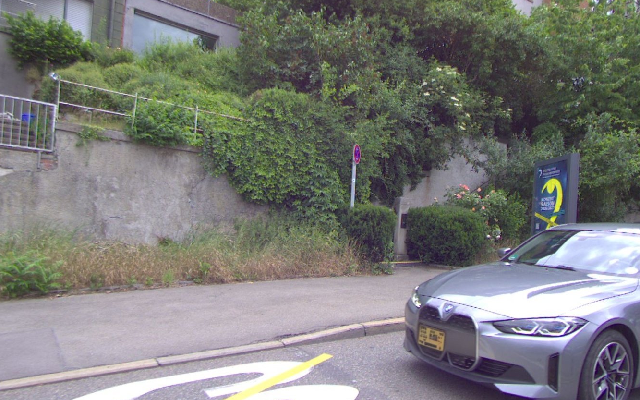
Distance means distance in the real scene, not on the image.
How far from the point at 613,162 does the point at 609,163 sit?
264 millimetres

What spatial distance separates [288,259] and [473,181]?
9.50 metres

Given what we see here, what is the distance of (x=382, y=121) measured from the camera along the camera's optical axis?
11881 mm

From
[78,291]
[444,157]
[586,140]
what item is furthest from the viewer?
[444,157]

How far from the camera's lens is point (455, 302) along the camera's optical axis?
4.45m

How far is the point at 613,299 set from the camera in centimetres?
401

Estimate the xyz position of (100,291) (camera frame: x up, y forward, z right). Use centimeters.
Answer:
(-134, 710, -336)

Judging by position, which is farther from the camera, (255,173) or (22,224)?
(255,173)

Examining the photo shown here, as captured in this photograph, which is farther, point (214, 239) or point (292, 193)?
point (292, 193)

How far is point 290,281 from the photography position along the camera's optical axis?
837 centimetres

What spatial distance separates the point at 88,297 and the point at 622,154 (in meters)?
12.5

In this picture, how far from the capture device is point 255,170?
34.5ft

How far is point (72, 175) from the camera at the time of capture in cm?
869

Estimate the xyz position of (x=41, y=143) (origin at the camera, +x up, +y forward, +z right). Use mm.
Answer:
(1165, 10063, -6014)

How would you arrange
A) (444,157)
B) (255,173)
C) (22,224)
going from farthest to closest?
(444,157), (255,173), (22,224)

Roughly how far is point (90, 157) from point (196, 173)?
209 centimetres

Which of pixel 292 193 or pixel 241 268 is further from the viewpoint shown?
pixel 292 193

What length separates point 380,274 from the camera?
9649 millimetres

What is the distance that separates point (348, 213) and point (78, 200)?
5.32 m

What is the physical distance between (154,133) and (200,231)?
2.14m

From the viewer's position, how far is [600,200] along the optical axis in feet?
44.4

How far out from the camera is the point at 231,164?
34.2 feet

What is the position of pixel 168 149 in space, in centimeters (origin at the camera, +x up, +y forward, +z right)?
(102, 981, -317)
